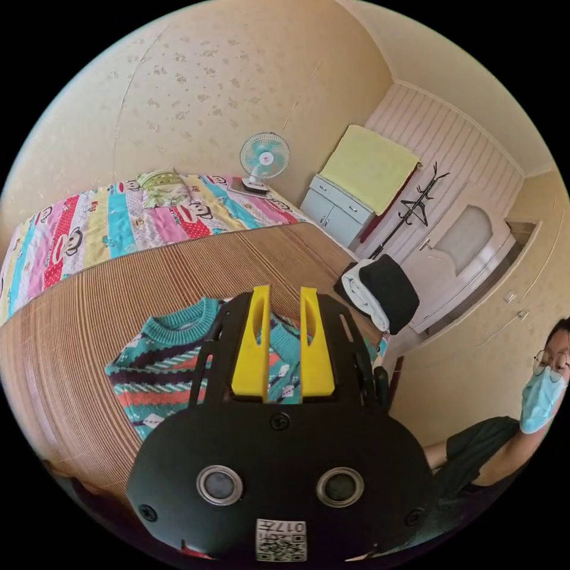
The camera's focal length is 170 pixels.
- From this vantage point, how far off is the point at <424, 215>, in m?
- approx. 1.71 m
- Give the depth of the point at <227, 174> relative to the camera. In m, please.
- approx. 1.44 m
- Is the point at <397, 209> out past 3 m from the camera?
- no
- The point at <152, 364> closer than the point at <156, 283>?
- yes
